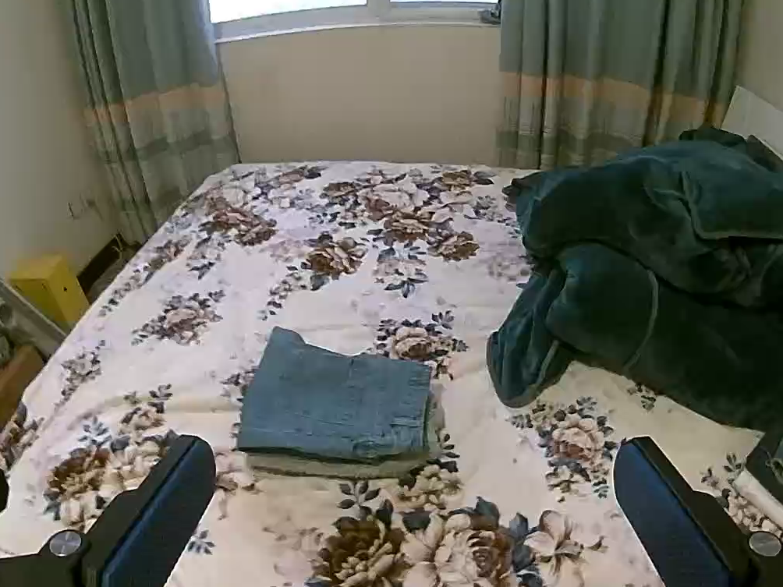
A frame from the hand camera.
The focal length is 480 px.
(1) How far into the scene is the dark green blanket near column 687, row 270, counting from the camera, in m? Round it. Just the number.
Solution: 0.81
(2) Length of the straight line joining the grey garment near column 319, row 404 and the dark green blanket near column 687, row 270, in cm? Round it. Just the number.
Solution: 71
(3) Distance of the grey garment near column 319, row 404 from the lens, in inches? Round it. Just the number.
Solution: 30
